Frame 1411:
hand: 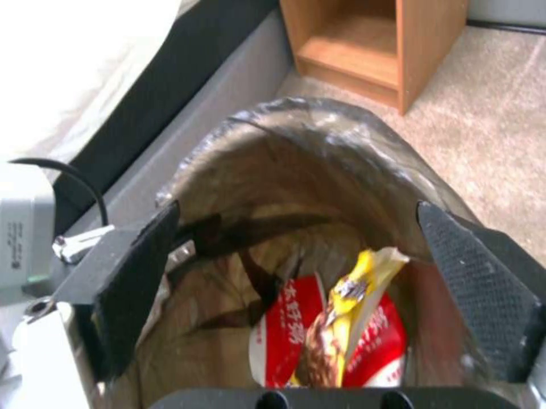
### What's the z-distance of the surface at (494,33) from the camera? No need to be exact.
About 76 cm.

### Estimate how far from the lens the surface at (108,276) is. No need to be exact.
The depth is 8 cm.

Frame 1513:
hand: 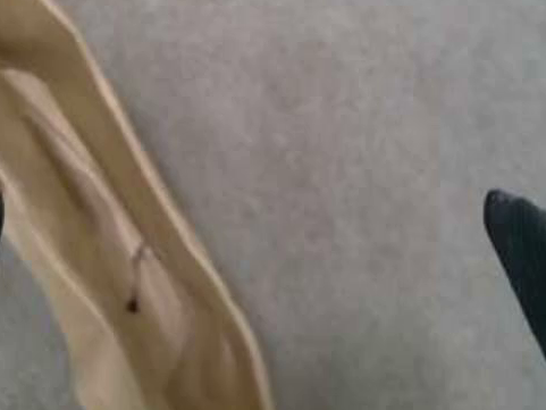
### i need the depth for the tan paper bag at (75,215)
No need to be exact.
It's roughly 24 cm from the lens.

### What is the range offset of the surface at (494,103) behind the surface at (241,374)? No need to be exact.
Close to 11 cm.

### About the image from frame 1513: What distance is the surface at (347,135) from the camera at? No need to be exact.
Estimated at 33 cm.

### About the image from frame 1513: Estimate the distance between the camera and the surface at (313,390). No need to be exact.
About 29 cm from the camera.

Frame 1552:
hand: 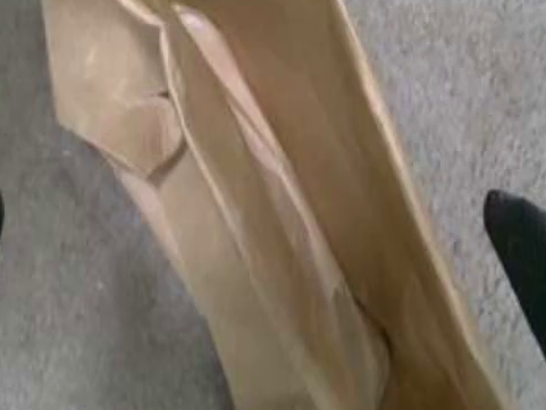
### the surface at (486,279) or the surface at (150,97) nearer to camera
Looks like the surface at (150,97).

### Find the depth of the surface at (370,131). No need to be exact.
16 cm.

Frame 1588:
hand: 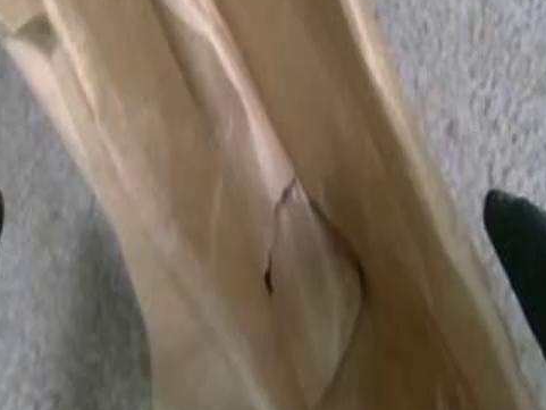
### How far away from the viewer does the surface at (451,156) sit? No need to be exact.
Roughly 19 cm.

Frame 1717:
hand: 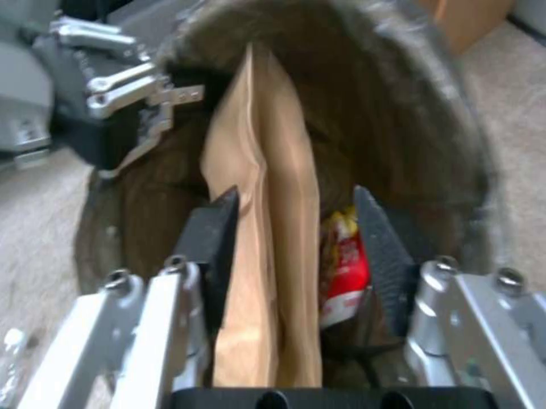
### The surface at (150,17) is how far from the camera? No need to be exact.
I'd estimate 56 cm.

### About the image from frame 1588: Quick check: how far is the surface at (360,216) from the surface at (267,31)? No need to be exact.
I get 4 cm.

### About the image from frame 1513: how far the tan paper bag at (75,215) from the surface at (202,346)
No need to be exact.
Roughly 7 cm in a straight line.

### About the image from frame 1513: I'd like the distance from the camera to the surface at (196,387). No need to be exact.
25 cm.

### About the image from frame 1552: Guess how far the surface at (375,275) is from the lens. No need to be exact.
I'd say 19 cm.

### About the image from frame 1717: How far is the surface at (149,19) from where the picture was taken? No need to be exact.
About 56 cm from the camera.

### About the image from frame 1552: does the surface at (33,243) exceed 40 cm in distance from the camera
No.

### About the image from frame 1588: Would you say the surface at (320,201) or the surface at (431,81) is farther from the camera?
Looks like the surface at (431,81).

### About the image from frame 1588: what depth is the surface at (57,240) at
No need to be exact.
About 16 cm from the camera.

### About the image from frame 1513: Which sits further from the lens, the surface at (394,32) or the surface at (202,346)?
The surface at (394,32) is further.

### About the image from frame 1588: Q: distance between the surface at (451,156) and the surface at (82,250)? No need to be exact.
Close to 12 cm.

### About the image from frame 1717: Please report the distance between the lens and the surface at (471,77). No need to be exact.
71 cm or so.

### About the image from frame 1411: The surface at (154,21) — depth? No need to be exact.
Estimated at 53 cm.

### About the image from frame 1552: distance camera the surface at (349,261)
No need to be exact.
Roughly 20 cm.

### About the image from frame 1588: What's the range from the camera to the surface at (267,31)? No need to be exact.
Around 14 cm.

